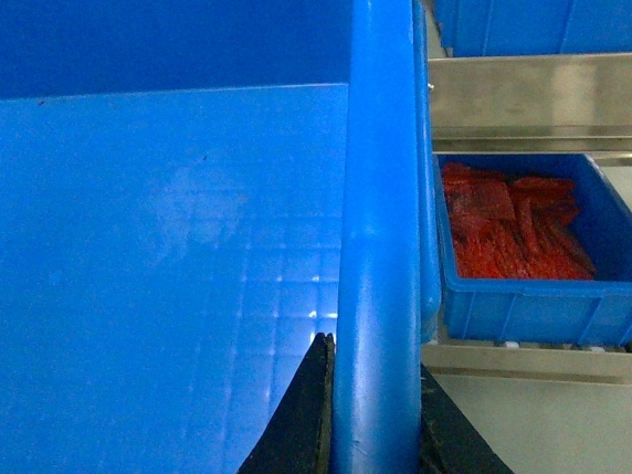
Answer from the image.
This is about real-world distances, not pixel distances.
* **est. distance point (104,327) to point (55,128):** 7 inches
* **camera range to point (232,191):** 11 inches
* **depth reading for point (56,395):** 9 inches
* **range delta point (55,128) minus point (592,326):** -20 inches
